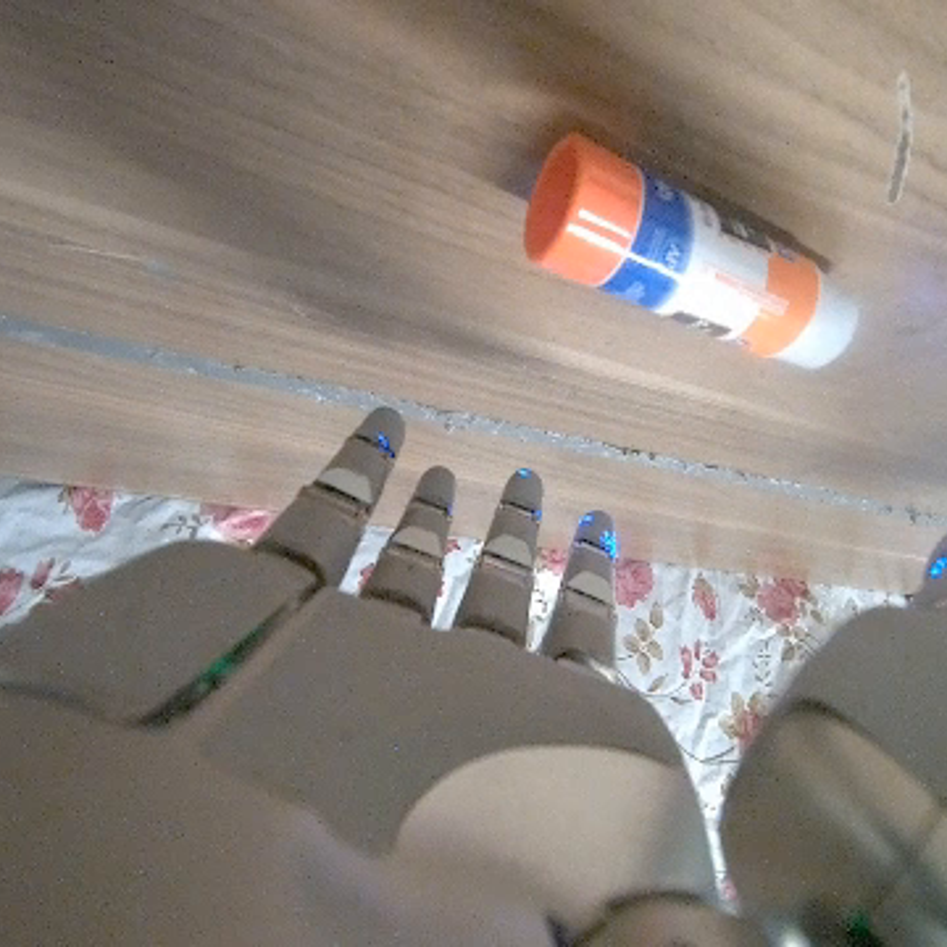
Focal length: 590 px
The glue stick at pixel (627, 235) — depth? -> about 129 millimeters
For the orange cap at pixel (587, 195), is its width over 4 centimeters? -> no
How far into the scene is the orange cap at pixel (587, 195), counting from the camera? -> about 123 millimeters
